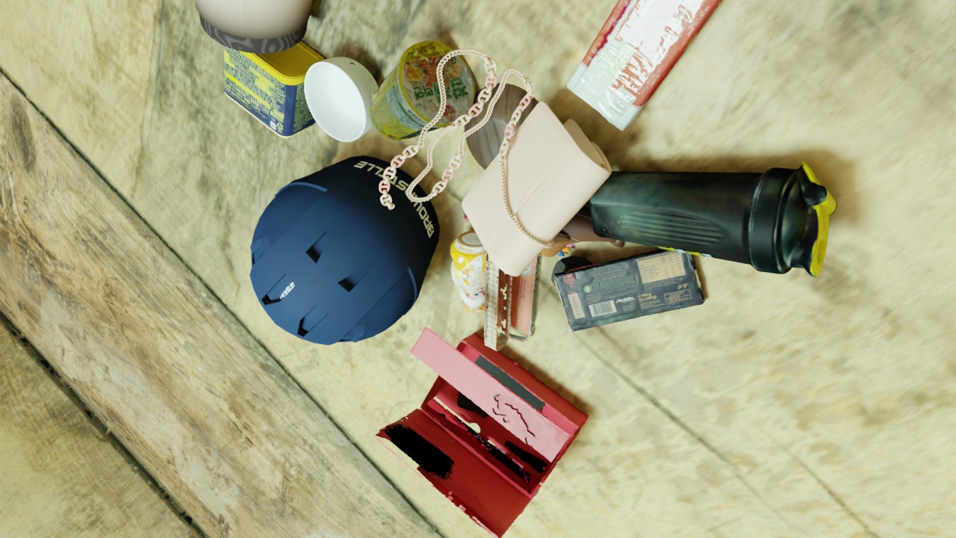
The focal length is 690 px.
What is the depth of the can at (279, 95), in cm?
93.3
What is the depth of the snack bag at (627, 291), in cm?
76.3
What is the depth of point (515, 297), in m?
0.856
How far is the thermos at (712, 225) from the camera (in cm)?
66.2
